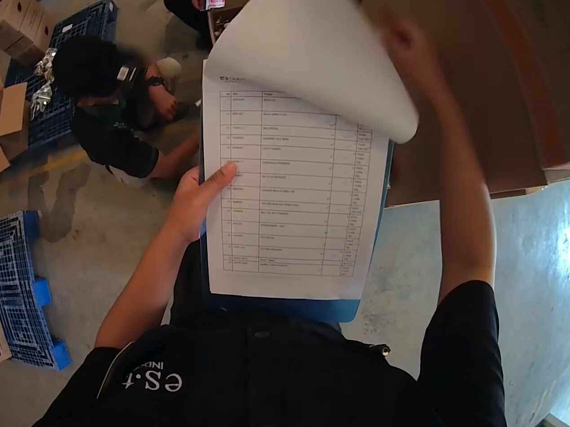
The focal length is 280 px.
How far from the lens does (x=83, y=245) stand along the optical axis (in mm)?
1319

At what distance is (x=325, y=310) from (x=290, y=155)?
22.6 cm

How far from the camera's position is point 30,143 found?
111.6 cm

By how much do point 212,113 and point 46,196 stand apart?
1747 mm

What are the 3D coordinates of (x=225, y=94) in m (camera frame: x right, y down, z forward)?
(-0.062, -0.130, 0.276)

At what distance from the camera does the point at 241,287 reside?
36.0 cm

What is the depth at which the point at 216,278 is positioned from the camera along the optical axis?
0.357m

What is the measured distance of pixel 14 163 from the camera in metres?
1.209

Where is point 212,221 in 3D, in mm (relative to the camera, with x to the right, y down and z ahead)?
(-89, 10, 330)

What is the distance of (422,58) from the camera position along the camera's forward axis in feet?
0.849

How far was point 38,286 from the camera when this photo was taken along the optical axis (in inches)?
45.90

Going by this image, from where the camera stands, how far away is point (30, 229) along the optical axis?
1.189 m

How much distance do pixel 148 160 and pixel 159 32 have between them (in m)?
0.964

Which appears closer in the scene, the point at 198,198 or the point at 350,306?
the point at 198,198

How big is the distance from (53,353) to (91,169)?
4.013ft

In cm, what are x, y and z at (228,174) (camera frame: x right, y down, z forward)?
(-6.3, -4.4, 30.1)

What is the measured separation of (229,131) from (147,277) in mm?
203

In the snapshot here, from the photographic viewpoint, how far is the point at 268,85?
24.7 cm

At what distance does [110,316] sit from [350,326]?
4.499 ft
